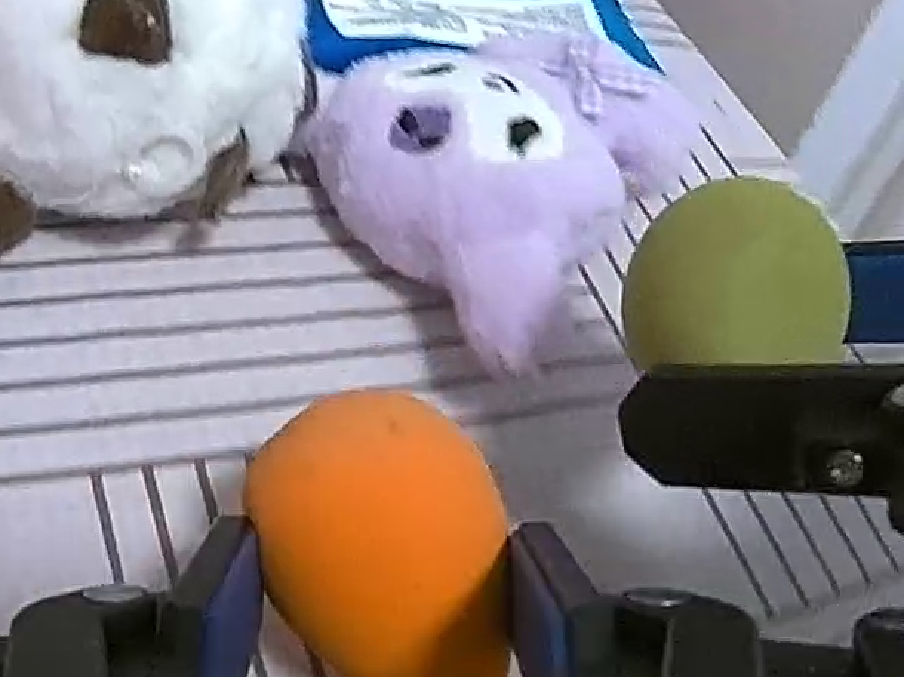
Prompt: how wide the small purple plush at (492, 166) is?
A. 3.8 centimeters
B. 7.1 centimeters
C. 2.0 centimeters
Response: B.

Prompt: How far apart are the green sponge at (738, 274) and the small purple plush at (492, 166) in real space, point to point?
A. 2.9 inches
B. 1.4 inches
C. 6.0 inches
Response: A.

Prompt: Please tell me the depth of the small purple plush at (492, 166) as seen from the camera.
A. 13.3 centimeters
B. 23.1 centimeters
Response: B.

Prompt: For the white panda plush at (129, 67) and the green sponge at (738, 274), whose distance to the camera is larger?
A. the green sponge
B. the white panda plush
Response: B.

